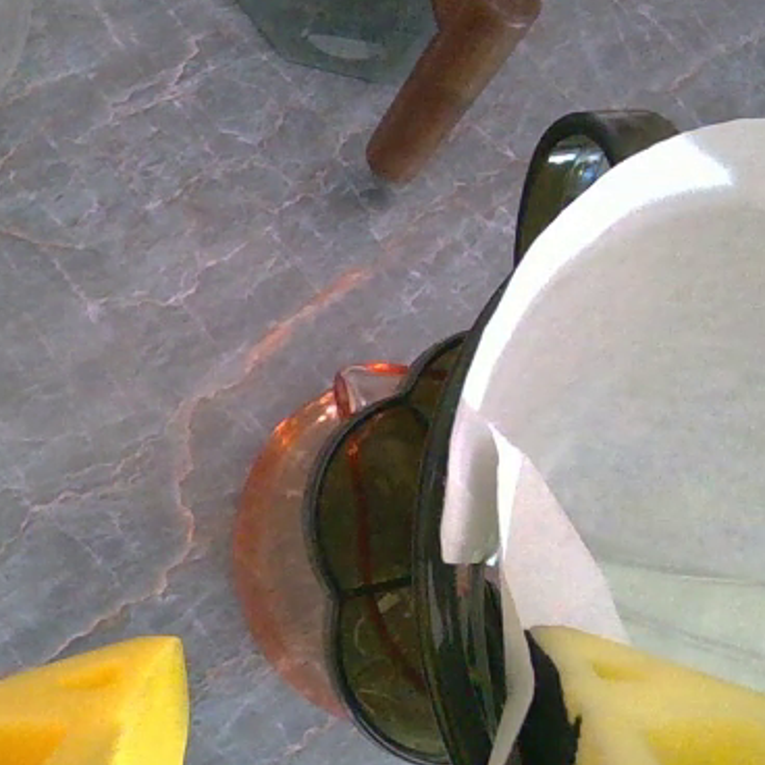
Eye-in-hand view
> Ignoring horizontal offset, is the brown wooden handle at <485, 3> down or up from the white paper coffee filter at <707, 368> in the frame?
up
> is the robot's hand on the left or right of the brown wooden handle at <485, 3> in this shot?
left
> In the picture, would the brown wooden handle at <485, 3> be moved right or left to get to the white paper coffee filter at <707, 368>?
right
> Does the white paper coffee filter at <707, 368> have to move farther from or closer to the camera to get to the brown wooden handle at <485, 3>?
farther
